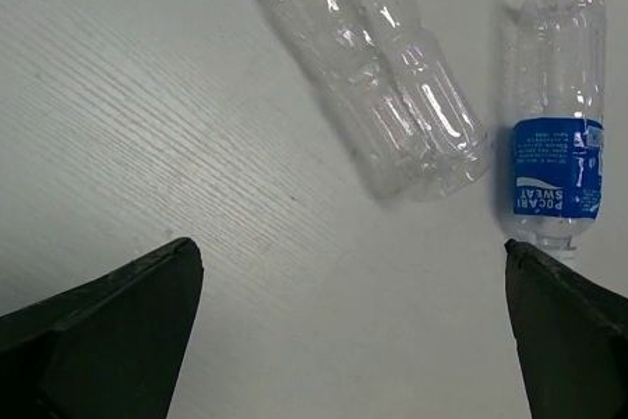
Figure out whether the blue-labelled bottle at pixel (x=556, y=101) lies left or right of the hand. Right.
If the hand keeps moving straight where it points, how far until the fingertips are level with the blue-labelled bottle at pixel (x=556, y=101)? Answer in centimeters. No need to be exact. Roughly 21 cm.
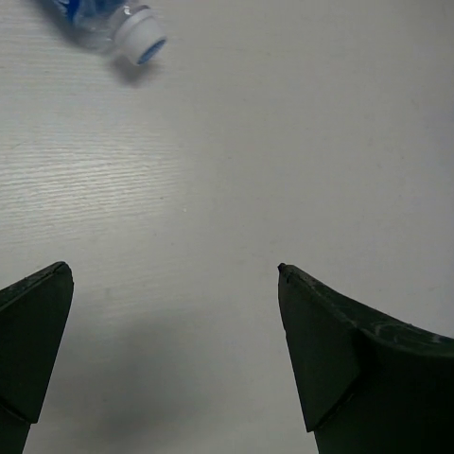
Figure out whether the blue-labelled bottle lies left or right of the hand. Left.
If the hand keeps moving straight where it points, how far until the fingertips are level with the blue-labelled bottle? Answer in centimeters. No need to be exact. Roughly 17 cm.
